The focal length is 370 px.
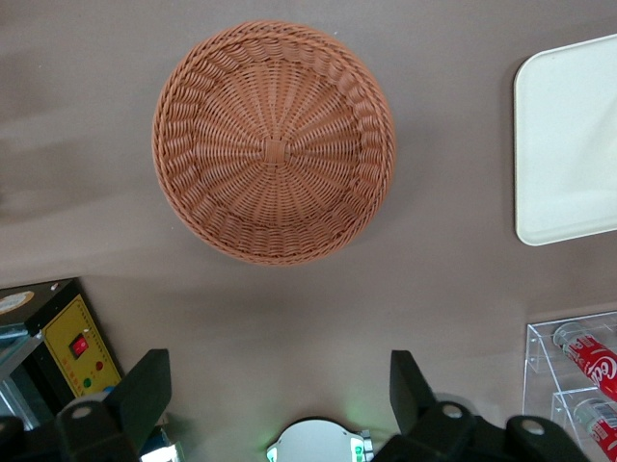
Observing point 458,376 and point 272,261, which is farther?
point 458,376

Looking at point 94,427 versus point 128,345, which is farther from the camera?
point 128,345

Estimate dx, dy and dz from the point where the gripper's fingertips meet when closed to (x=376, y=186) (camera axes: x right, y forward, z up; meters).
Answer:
(0.094, 0.304, 0.115)

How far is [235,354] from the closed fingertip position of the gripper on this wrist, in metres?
0.513

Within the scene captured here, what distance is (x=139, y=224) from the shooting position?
0.543m

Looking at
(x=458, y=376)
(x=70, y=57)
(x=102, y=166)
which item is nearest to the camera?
(x=70, y=57)

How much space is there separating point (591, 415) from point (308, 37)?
66.1cm

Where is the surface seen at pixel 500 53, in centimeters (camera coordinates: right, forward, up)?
(23.4, 45.8, 22.6)

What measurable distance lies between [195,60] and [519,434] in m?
0.437

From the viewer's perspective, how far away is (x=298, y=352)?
639mm

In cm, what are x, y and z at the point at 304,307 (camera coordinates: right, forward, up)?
(-1.1, 60.3, -11.5)

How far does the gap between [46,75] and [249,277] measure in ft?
1.221

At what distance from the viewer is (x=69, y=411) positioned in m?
0.104

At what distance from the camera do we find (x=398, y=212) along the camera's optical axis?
1.770 ft

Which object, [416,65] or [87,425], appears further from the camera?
[416,65]

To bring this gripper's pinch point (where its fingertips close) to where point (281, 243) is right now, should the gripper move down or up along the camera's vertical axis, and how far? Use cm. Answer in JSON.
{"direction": "up", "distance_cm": 4.1}

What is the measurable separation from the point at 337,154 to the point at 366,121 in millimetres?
57

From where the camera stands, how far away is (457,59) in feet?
1.511

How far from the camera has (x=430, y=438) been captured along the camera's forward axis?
9.2 cm

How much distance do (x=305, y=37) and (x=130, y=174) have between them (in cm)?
29.8

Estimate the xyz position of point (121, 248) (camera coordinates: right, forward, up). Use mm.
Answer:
(-284, 558, -19)

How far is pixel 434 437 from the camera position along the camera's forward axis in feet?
0.303

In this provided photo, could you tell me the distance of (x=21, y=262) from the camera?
1.853 feet

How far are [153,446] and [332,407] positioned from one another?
323mm

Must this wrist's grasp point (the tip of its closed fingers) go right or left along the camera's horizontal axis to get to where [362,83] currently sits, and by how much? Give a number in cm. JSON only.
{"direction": "right", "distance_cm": 7.0}

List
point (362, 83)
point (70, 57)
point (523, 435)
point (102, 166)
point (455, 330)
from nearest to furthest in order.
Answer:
point (523, 435), point (362, 83), point (70, 57), point (102, 166), point (455, 330)

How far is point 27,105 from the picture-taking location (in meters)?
0.477
